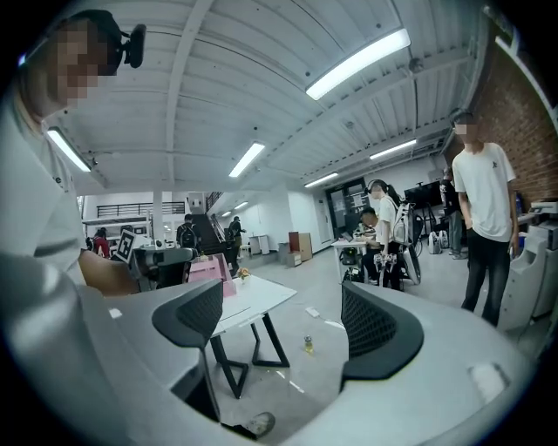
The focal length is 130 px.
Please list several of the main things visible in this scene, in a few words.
People, tables, ceiling lights, a staircase, a brick wall
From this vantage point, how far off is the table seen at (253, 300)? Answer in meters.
0.74
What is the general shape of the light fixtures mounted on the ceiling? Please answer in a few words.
Long, narrow rectangles
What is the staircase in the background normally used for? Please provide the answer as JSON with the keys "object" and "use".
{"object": "staircase", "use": "walking up or down between floors"}
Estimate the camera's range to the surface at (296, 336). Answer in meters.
1.10
